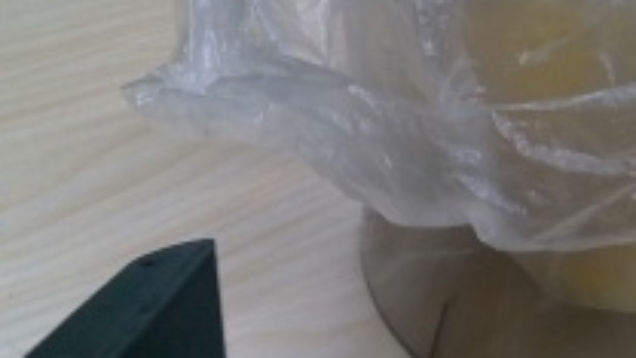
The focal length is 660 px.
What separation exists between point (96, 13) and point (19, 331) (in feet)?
0.577

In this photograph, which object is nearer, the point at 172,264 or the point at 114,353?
the point at 114,353

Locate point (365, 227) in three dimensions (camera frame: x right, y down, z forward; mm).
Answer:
(17, 18, 236)

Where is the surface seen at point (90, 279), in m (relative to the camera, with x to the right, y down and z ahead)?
(-0.075, 0.034, 0.232)

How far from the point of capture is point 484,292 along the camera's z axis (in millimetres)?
169

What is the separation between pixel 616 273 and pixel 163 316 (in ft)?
0.340

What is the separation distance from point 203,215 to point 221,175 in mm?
21

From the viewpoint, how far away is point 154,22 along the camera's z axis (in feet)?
1.102

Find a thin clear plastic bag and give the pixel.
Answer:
(408, 81)

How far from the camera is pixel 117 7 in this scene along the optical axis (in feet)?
1.127

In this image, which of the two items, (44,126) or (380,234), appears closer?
(380,234)

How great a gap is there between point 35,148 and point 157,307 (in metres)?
0.215

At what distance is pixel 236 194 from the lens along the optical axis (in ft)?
0.856

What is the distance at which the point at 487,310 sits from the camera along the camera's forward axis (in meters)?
0.172

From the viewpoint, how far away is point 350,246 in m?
0.244

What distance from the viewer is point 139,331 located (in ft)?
0.247

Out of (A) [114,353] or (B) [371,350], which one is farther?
(B) [371,350]

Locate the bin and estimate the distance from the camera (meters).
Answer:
(530, 353), 0.173 meters

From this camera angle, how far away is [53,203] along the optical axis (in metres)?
0.255
